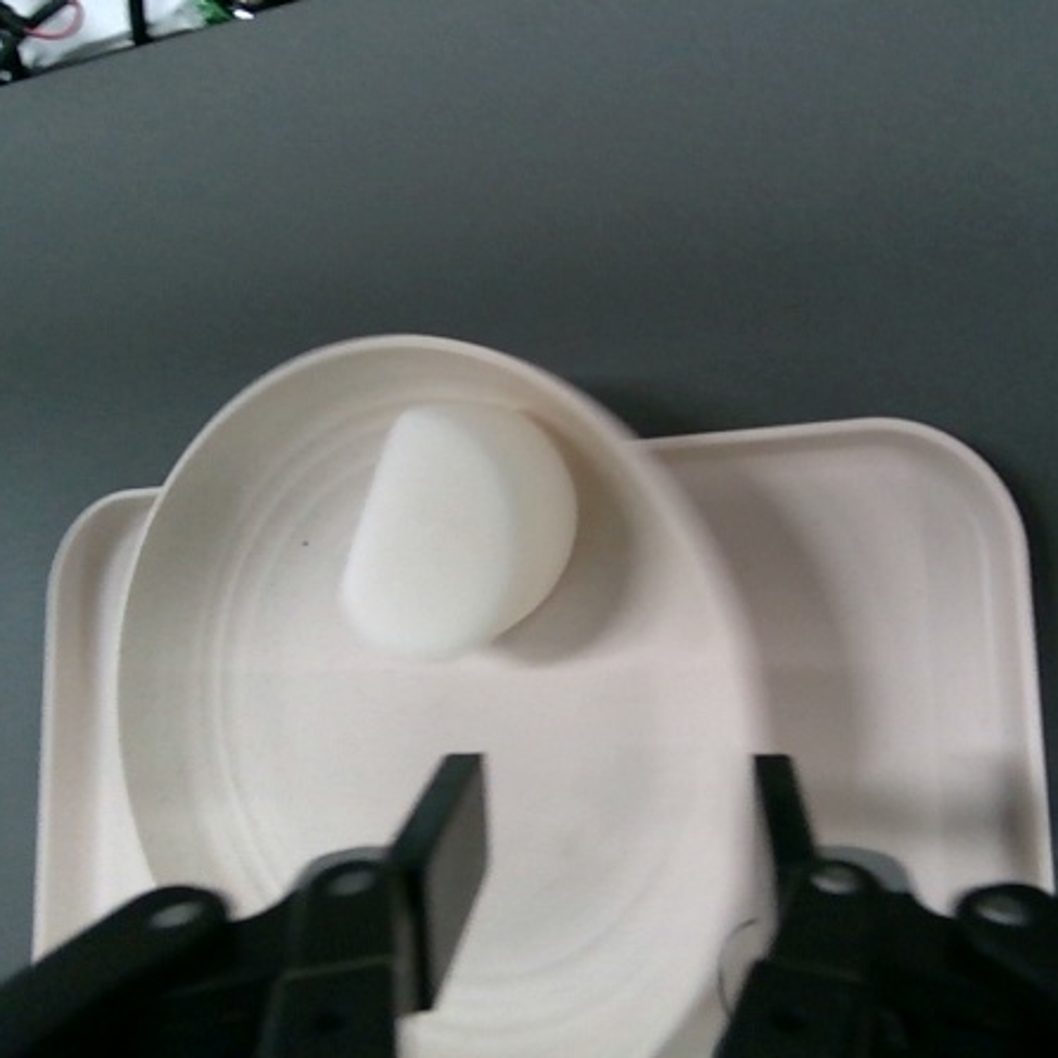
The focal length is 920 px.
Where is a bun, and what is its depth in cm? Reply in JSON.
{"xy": [454, 532], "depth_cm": 21.2}
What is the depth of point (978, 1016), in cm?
10.0
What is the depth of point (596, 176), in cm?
26.5
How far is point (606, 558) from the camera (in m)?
0.24
